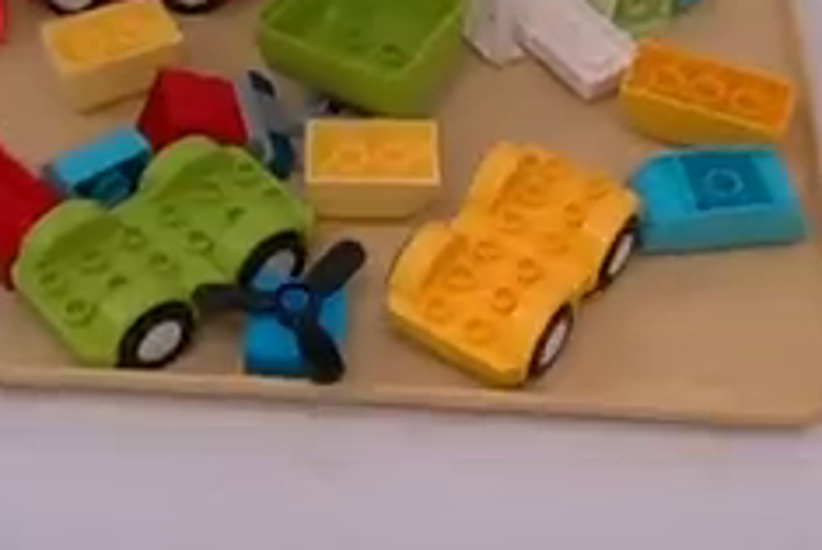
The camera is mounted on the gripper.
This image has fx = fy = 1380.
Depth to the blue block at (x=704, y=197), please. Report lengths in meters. Approx. 0.500 meters.
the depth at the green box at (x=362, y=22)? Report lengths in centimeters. Approx. 54.0 centimeters.
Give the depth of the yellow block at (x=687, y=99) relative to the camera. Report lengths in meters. Approx. 0.530 meters.
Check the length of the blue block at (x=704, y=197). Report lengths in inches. Approx. 2.3 inches.
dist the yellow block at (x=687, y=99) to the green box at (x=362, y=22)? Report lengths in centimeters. Approx. 13.1 centimeters.
